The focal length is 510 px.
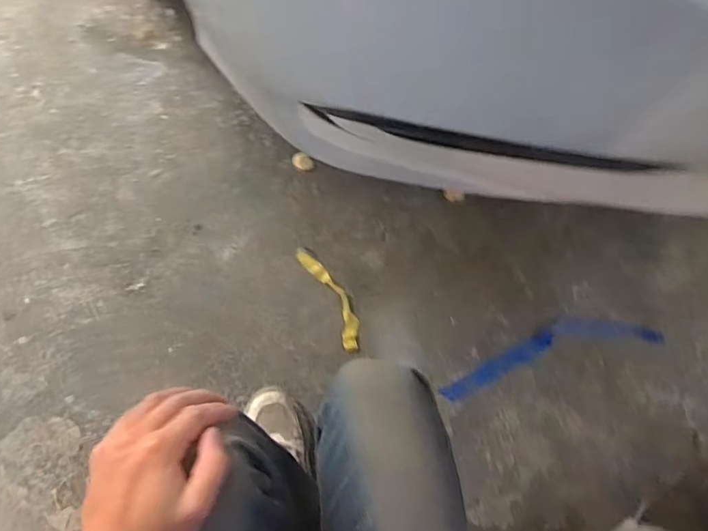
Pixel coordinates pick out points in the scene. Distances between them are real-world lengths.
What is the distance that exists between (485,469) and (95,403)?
623mm

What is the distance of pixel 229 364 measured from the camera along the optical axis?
0.804m

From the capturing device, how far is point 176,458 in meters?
0.340

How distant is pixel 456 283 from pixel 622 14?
0.511 metres

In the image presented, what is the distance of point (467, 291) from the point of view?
847mm

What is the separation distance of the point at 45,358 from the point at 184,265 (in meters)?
0.262

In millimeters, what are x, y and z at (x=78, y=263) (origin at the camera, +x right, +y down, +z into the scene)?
(-446, -4, 795)

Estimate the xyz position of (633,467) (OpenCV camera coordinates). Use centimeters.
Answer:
(43.4, 31.6, 84.1)

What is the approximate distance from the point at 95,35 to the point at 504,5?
713 mm

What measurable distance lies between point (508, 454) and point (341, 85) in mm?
623

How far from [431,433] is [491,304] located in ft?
1.068

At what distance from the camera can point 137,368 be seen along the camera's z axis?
783 millimetres

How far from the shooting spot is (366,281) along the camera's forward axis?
2.740 ft

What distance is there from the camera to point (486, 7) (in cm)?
46.2

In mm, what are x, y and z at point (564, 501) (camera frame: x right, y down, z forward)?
(322, 365, 823)

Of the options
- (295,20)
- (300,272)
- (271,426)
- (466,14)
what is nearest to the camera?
(466,14)

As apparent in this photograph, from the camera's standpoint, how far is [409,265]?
2.781 feet

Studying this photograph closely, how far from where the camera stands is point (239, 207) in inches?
32.75

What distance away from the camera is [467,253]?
33.56 inches

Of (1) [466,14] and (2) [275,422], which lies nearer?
(1) [466,14]

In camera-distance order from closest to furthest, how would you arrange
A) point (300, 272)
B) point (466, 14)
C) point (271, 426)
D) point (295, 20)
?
point (466, 14) < point (295, 20) < point (271, 426) < point (300, 272)

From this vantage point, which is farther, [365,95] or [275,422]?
[275,422]
